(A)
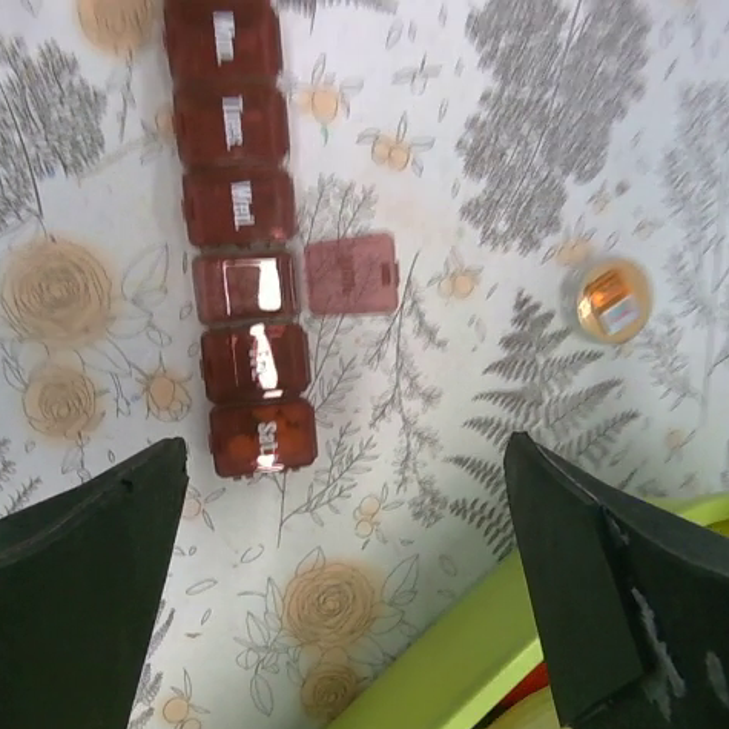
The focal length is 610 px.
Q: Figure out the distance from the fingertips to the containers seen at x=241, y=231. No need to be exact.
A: 104 mm.
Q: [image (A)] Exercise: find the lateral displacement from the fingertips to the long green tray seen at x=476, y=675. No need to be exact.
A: Right by 44 mm.
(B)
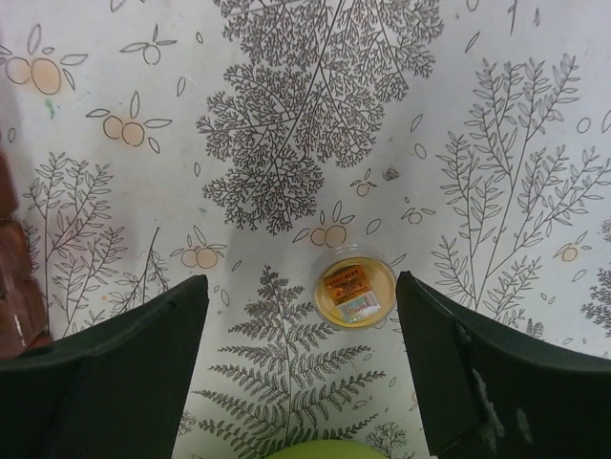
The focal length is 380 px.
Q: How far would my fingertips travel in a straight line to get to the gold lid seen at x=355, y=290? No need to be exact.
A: 29 mm.
